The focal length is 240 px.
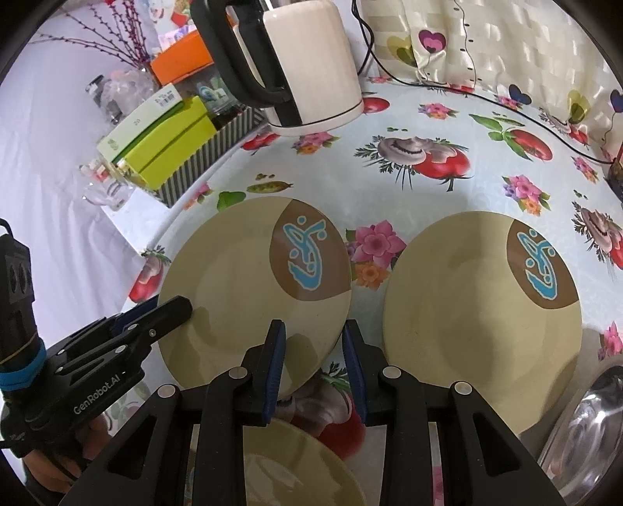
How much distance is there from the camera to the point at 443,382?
10.6cm

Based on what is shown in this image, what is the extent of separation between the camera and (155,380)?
0.172 metres

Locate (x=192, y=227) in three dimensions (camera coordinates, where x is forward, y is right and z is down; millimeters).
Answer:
(252, -137, -43)

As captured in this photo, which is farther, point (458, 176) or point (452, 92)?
point (452, 92)

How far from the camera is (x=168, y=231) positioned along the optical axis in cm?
26.0

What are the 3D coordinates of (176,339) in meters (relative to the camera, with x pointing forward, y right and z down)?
(0.146, -0.096, 0.053)

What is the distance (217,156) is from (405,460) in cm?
39.4

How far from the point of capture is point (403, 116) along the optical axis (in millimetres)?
252

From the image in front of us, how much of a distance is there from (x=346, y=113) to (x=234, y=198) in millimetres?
178

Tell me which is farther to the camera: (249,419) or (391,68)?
(391,68)

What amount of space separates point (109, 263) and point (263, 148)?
0.914 m

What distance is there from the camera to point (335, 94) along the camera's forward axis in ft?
0.785

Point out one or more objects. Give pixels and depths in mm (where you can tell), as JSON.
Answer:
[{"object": "white kettle", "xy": [311, 62], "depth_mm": 199}, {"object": "metal bowl", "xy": [584, 428]}]

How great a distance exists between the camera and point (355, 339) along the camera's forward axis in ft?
0.328

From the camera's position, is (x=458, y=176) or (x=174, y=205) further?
(x=174, y=205)

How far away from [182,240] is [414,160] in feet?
0.868

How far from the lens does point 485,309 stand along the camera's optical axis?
0.394 feet

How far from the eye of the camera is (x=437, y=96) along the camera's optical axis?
0.872 ft
